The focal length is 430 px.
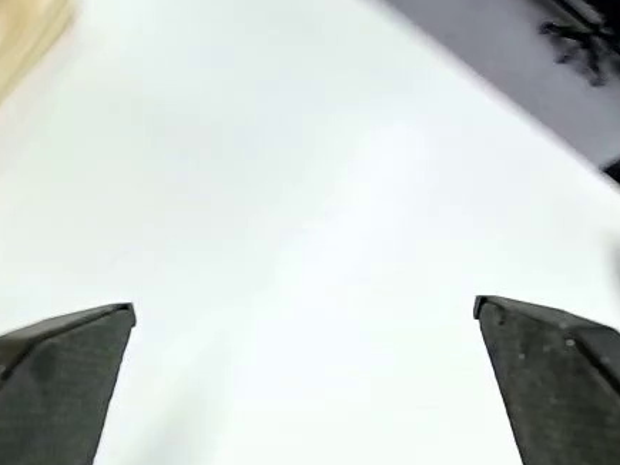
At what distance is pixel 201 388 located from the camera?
189mm

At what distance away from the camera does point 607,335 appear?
6.5 centimetres

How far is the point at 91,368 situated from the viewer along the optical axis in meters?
0.083

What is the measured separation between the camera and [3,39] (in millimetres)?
238

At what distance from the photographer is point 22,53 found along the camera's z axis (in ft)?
0.787

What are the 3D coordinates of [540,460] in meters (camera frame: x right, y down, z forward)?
(0.041, 0.040, 0.074)

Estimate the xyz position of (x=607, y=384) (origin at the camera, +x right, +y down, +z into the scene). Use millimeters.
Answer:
(41, 21, 58)

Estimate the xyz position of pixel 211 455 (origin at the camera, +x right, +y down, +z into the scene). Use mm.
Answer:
(-41, 93, 176)

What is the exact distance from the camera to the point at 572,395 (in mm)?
64

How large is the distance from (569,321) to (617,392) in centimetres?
1.5

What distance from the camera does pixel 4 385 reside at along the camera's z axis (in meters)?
0.060

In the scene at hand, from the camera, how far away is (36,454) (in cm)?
6.6

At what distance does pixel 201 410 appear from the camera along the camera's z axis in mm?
184
